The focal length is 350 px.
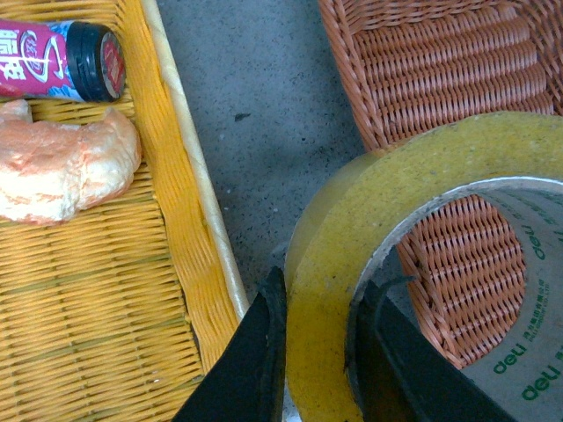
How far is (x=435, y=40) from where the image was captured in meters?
0.294

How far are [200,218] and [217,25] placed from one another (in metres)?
0.181

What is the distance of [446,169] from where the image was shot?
0.268 ft

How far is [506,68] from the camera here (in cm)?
30.0

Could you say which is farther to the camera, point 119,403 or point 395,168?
point 119,403

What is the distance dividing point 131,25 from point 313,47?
14.5 centimetres

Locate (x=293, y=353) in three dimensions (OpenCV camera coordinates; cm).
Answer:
(0.3, 3.3, 8.5)

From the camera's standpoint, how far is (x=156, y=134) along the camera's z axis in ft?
0.741

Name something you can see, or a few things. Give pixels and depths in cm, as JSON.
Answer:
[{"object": "yellow basket", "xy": [88, 308], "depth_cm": 22.9}, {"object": "brown basket", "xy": [422, 70], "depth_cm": 28.7}, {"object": "bread roll", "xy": [62, 171], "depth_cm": 19.5}, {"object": "tape", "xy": [325, 281], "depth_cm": 8.3}, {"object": "bottle", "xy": [48, 61], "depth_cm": 20.6}]

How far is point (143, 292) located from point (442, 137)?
21.6cm

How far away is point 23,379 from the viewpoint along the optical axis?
218 mm

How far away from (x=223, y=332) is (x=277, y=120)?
0.166 metres

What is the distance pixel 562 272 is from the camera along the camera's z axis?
0.386 ft

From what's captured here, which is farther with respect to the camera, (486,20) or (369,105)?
(486,20)

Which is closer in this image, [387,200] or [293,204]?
[387,200]

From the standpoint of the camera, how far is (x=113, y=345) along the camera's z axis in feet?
0.749

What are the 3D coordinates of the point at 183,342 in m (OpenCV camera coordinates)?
(-0.066, 0.086, 0.237)

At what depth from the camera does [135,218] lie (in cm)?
24.4
